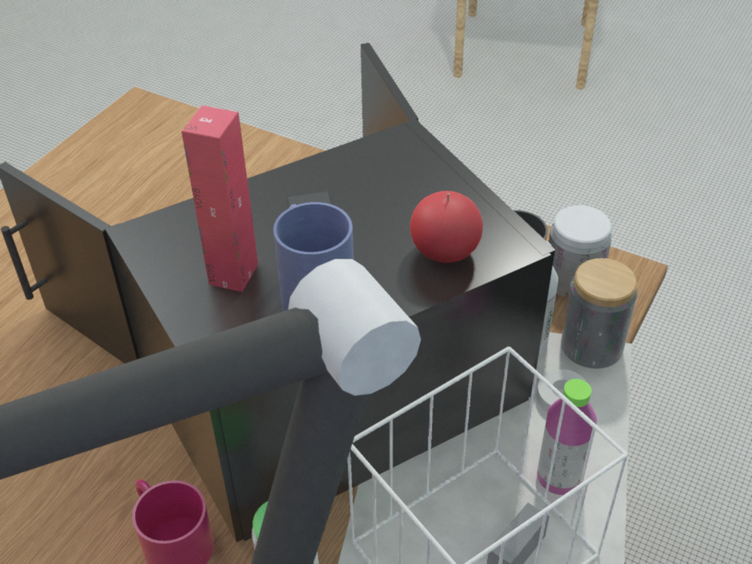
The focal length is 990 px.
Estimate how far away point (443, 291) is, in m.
1.087
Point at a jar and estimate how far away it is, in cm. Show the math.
Position in the image: (598, 313)
Edge pixels: (588, 367), (610, 259)
Apparent size = √((610 - 588)² + (367 - 259)²) = 110 px
Actual size ≈ 15.0 cm
Depth = focal length · actual size / apparent size = 990 · 15.0 / 110 = 135.0 cm
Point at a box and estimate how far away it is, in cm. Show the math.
Position in the image: (221, 196)
Edge pixels: (194, 202), (249, 195)
Apparent size = √((249 - 194)² + (202 - 195)²) = 55 px
Actual size ≈ 6.0 cm
Depth = focal length · actual size / apparent size = 990 · 6.0 / 55 = 108.0 cm
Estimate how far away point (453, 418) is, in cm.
124.0
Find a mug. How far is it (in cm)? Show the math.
Position in the image: (172, 521)
Edge pixels: (133, 521), (209, 521)
Apparent size = 209 - 133 = 76 px
Actual size ≈ 8.8 cm
Depth = focal length · actual size / apparent size = 990 · 8.8 / 76 = 114.6 cm
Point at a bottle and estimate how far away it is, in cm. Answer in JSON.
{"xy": [567, 439], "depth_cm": 112.9}
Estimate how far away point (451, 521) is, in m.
1.181
